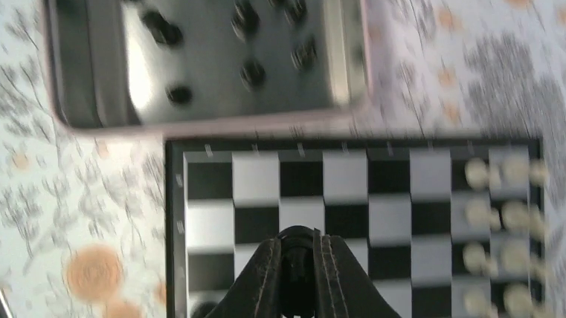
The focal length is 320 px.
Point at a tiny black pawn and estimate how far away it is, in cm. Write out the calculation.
Location: (164, 31)
Opposite edges: (143, 16), (179, 43)
Apparent size = sqrt((179 - 143)^2 + (43 - 16)^2) = 45 px
True size ≈ 3.0 cm
Distance = focal length * true size / apparent size = 320 * 3.0 / 45 = 21.3 cm
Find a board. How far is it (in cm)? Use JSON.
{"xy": [381, 192], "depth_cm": 23.2}
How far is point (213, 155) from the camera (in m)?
0.219
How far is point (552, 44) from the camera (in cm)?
26.4
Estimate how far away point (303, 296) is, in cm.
6.3
